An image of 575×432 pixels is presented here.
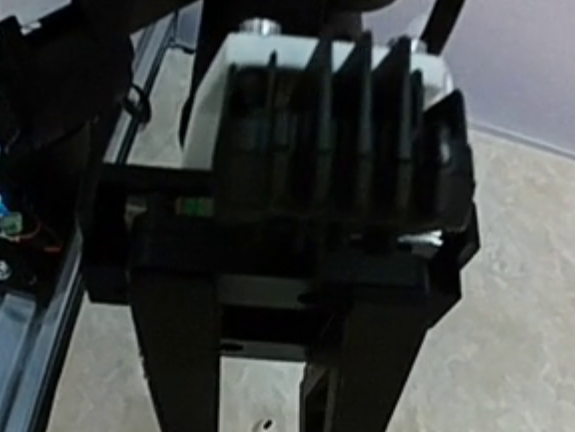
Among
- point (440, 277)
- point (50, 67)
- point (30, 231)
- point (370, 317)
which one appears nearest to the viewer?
point (370, 317)

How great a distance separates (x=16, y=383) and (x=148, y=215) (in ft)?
0.923

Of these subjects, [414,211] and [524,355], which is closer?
[414,211]

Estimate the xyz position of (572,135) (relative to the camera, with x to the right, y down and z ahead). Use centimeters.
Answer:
(29.6, -8.4, 66.4)

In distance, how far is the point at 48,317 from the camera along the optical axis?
0.412 meters

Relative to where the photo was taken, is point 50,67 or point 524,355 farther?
point 524,355

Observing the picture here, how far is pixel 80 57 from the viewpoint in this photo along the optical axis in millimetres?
358

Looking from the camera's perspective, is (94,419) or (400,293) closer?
(400,293)

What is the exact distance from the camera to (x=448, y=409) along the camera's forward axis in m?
0.442

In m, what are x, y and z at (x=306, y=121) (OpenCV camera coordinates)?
(0.002, -0.012, 0.085)

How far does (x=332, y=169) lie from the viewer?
85 millimetres

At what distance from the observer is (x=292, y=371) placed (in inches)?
17.01

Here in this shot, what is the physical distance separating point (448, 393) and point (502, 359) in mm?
54

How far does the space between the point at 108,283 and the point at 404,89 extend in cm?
11.1

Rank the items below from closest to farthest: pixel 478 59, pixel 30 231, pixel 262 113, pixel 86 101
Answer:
1. pixel 262 113
2. pixel 86 101
3. pixel 30 231
4. pixel 478 59

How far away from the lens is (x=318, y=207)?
8.8 centimetres

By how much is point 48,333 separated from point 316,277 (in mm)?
301

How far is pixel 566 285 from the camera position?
525 millimetres

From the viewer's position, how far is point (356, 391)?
0.151 metres

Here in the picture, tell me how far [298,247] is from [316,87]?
77 mm

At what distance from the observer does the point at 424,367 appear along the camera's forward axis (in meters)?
0.455

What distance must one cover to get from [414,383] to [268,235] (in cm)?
32.1

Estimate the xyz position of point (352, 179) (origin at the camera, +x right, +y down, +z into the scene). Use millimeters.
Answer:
(8, -5, 85)
